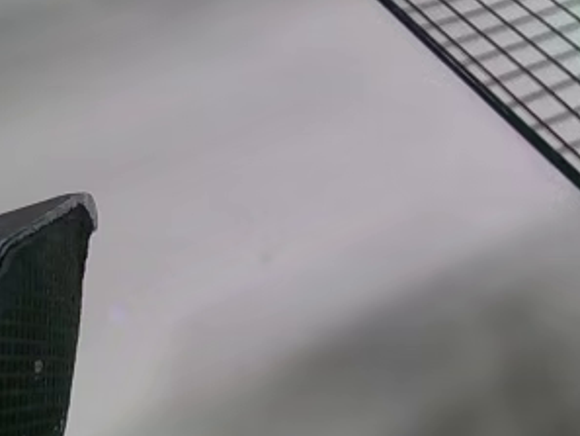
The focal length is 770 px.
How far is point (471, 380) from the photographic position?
0.606 feet

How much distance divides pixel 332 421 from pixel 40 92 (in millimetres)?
157

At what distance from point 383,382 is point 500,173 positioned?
0.264 ft

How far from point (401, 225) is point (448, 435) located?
63 mm

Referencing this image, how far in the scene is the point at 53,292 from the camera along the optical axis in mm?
86

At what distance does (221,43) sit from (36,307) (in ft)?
0.689

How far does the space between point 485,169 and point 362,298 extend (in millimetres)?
61

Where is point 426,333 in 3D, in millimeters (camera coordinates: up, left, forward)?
(-28, -34, 194)

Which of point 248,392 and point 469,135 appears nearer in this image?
point 248,392

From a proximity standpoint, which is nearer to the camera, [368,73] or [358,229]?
[358,229]

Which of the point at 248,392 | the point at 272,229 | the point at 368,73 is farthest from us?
the point at 368,73

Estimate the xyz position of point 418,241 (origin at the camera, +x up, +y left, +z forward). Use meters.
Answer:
(-0.006, -0.036, 0.215)

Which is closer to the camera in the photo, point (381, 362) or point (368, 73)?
point (381, 362)

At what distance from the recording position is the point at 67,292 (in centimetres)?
9.2

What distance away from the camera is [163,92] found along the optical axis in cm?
26.2

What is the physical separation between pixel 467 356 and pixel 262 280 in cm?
5.6

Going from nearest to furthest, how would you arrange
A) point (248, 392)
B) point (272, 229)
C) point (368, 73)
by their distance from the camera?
point (248, 392), point (272, 229), point (368, 73)

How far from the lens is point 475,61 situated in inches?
10.50

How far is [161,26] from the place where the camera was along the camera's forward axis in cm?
28.7

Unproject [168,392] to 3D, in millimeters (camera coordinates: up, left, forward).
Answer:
(-41, 29, 185)

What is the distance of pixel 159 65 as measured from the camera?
0.891ft

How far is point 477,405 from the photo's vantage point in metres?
0.180

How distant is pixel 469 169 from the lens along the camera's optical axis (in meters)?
0.233
